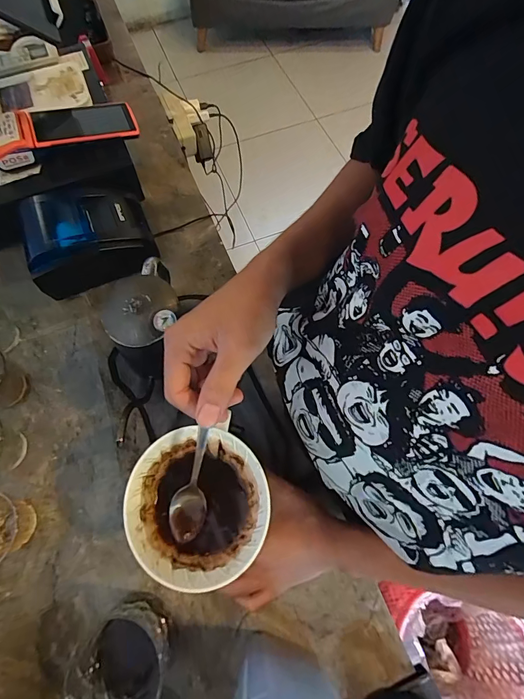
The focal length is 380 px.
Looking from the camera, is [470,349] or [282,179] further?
[282,179]

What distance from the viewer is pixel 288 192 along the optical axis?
199.3 centimetres

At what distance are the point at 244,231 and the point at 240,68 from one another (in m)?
1.163

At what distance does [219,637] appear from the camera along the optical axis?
45.2cm

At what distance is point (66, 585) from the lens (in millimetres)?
458

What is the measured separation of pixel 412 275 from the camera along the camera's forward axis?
0.709 ft

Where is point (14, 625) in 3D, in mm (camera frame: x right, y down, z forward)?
(-274, 297, 446)

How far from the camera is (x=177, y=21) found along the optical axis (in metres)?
2.051

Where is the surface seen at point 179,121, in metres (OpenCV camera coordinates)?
(-0.171, -0.475, 0.709)

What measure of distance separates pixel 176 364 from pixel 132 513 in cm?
13.0

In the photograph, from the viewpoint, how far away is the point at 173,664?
431mm

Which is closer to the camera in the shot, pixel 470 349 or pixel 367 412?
pixel 470 349

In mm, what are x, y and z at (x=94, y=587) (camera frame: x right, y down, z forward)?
(-191, 260, 457)

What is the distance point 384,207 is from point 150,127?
0.616 metres

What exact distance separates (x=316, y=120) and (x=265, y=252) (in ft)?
6.634

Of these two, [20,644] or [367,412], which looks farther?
[20,644]

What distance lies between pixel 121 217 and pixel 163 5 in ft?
8.063

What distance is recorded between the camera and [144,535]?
321 millimetres

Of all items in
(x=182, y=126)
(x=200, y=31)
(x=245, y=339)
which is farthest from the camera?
(x=200, y=31)

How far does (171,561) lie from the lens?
32.0 centimetres

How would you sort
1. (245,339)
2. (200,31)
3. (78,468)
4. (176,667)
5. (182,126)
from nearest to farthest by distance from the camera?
(245,339)
(176,667)
(78,468)
(182,126)
(200,31)

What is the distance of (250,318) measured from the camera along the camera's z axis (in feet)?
0.924

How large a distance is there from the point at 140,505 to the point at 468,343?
0.891ft
